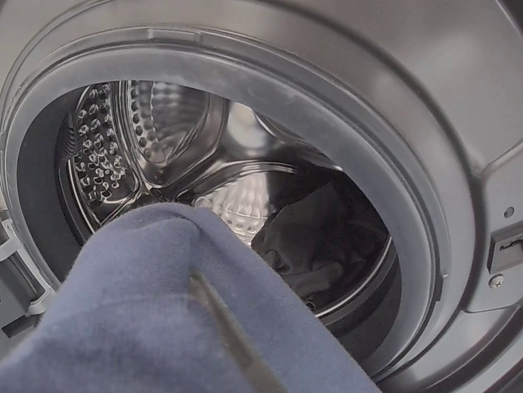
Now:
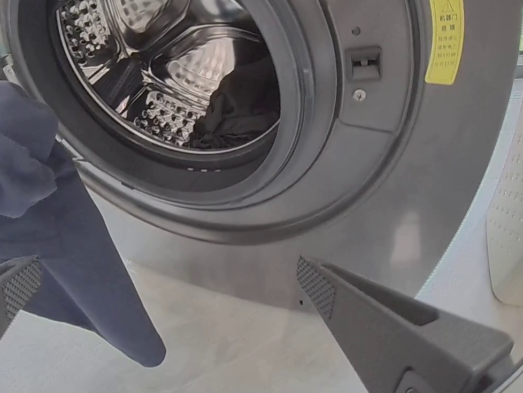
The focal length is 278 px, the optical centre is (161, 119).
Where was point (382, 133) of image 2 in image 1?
[505, 309]
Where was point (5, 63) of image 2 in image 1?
[5, 218]
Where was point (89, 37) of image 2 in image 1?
[104, 173]
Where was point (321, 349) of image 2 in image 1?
out of view
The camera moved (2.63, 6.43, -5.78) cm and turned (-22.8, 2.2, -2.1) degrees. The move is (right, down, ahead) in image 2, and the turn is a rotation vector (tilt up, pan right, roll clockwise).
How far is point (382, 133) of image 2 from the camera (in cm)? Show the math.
In image 1: (505, 309)
Lens distortion: too large to triangulate
Depth ≈ 15.8 cm
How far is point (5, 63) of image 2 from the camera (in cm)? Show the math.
In image 1: (5, 218)
Lens distortion: too large to triangulate
Depth ≈ 34.1 cm
